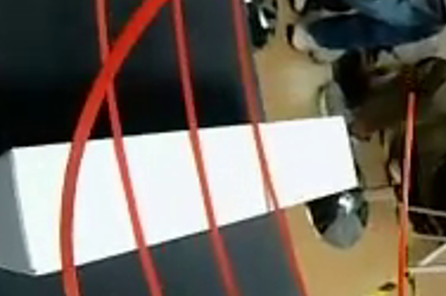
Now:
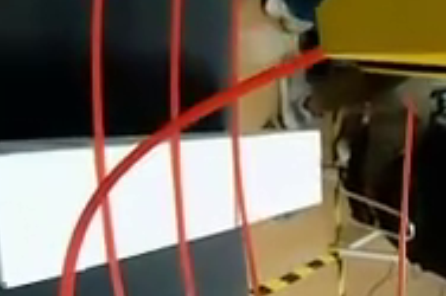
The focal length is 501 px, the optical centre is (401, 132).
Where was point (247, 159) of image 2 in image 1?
[270, 146]
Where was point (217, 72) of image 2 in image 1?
[235, 84]
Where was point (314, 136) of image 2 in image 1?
[337, 121]
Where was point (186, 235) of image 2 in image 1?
[216, 222]
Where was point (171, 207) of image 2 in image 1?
[197, 194]
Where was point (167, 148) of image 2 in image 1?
[185, 137]
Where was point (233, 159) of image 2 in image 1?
[255, 146]
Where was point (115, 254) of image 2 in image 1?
[143, 240]
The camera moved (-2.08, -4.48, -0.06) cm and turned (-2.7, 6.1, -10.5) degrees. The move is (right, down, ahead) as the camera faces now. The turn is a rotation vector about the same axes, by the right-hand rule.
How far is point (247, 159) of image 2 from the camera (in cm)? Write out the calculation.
Match in image 1: (270, 146)
Lens distortion: too large to triangulate
Depth by eye ≈ 33.2 cm
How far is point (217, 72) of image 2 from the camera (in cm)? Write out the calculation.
Match in image 1: (235, 84)
Lens distortion: too large to triangulate
Depth by eye ≈ 45.3 cm
